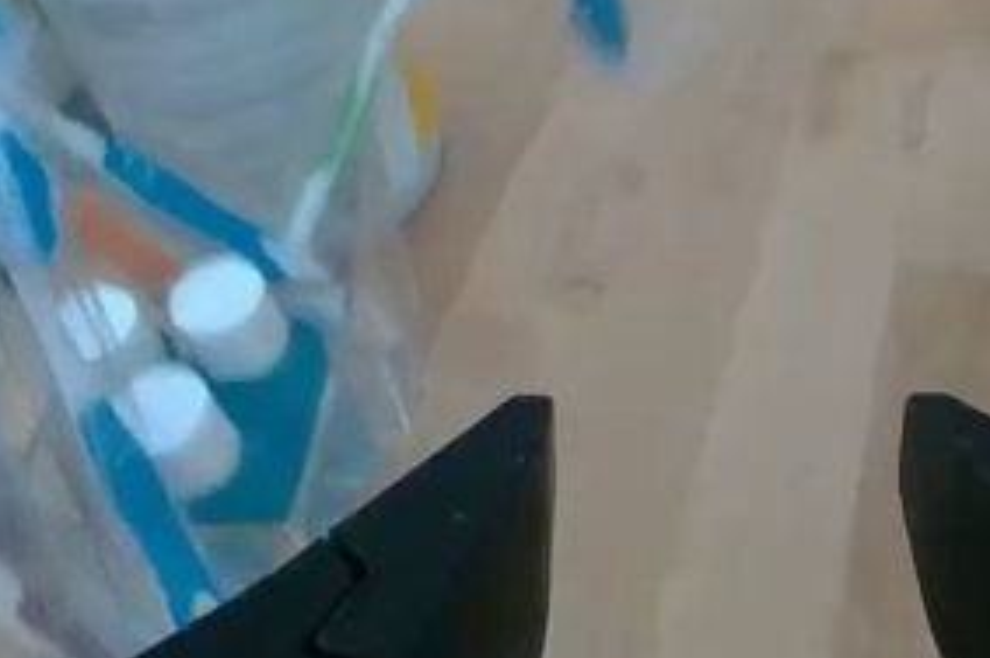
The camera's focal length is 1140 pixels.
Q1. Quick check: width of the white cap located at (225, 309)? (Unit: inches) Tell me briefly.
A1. Around 0.9 inches, I'd say.

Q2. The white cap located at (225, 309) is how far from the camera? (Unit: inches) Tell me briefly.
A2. Depth: 10.2 inches.

